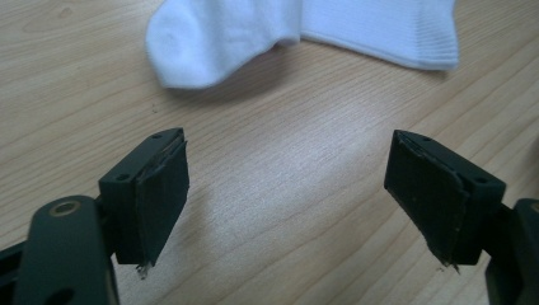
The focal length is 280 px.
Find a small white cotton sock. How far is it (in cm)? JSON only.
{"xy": [206, 34], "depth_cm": 14.4}
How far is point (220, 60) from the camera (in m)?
0.136
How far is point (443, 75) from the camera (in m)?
0.166
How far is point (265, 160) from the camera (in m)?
0.132
